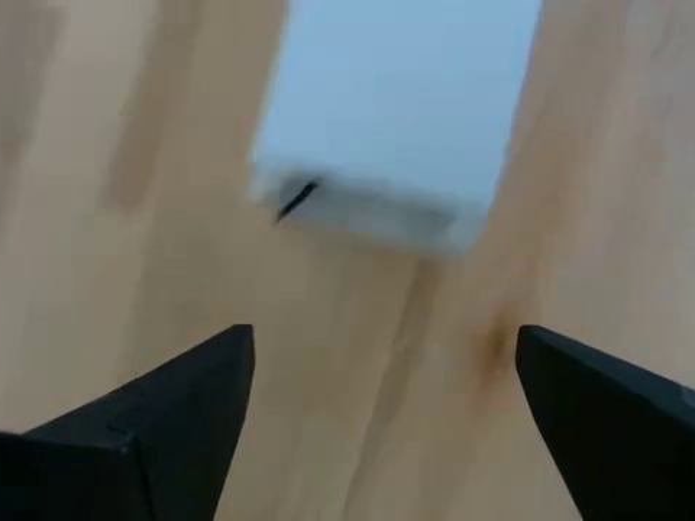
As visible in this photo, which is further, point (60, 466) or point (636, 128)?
point (636, 128)

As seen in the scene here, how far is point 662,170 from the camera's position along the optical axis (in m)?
0.146

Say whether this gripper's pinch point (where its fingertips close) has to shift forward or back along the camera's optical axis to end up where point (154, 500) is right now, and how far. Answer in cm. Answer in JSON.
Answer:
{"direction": "back", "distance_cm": 5.2}

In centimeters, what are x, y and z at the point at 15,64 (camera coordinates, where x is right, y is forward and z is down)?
(-10.8, 14.7, -6.4)

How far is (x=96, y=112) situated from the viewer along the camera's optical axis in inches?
5.80

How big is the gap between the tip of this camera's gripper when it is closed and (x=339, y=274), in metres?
0.042

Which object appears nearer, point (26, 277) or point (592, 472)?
point (592, 472)

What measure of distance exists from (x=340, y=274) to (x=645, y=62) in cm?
11.3

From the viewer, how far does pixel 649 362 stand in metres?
0.147

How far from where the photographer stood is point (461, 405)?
14.7 cm

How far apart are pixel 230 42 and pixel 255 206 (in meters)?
0.052

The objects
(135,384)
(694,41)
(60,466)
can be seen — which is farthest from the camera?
(694,41)

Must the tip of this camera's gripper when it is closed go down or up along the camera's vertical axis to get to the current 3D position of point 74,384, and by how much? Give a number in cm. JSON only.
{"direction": "down", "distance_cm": 2.0}

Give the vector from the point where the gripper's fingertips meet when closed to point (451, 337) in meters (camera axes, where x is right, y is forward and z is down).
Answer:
(0.026, 0.038, 0.004)

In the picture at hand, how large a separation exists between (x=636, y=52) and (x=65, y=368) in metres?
0.206

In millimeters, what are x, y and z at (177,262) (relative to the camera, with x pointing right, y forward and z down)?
(-55, 148, 1)

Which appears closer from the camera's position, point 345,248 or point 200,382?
point 200,382

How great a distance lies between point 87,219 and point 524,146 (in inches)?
5.53

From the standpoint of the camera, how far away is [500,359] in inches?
3.95

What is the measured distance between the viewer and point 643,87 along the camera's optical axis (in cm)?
14.6

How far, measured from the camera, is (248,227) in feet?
0.485

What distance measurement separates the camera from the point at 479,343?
0.483 ft

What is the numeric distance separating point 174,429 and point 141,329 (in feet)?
0.314

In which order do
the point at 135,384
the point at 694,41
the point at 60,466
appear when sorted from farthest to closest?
the point at 694,41
the point at 135,384
the point at 60,466

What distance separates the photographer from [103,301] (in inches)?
5.84

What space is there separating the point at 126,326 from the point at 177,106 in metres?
0.073

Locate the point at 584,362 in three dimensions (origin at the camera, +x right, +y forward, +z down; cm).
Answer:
(4.2, 8.3, 1.8)
